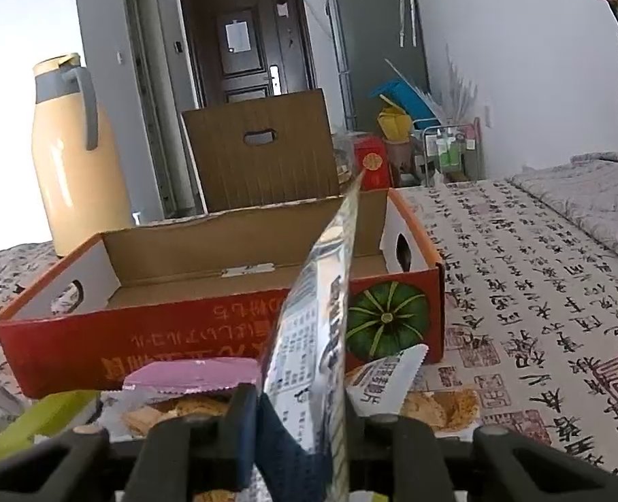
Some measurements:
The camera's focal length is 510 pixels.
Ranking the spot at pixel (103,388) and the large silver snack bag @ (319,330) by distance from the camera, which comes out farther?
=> It's the spot at pixel (103,388).
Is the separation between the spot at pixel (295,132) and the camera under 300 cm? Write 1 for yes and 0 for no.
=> 1
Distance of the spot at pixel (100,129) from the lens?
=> 70.4 cm from the camera.
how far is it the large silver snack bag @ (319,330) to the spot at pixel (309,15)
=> Looks like 504.2 cm.
